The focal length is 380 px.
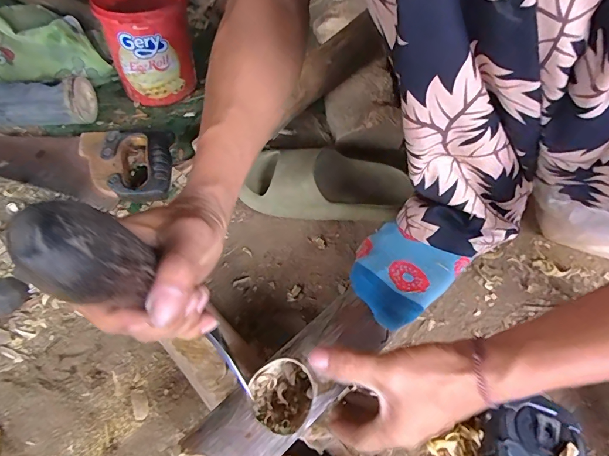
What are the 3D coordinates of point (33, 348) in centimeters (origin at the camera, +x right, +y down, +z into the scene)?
(-30.7, 13.7, 41.1)

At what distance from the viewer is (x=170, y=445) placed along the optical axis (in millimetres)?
368

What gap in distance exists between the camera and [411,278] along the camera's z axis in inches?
14.46

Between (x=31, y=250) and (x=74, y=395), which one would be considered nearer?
(x=31, y=250)

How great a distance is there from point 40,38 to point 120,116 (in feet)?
0.554

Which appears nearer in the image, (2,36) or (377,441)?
(377,441)

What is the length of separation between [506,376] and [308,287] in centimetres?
25.8

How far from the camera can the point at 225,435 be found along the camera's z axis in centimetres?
29.2

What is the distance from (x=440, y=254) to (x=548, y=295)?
0.666 ft

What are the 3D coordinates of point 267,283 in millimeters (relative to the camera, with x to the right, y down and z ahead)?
(-47, 68, 472)

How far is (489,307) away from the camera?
473 mm

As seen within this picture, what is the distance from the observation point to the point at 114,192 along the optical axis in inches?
19.51

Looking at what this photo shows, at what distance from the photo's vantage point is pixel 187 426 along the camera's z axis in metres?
0.377

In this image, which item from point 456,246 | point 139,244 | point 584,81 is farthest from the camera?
point 456,246

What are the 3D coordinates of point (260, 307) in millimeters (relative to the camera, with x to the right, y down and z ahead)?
(-54, 95, 456)

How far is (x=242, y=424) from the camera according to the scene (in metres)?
0.298

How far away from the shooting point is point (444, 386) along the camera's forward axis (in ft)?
0.830

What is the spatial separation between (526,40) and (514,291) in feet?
1.172

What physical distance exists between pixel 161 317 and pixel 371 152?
0.487m

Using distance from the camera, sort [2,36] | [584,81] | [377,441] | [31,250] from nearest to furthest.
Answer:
[31,250], [584,81], [377,441], [2,36]

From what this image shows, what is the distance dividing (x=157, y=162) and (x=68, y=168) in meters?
0.146

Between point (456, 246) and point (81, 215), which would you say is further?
point (456, 246)

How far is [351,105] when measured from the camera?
609 millimetres
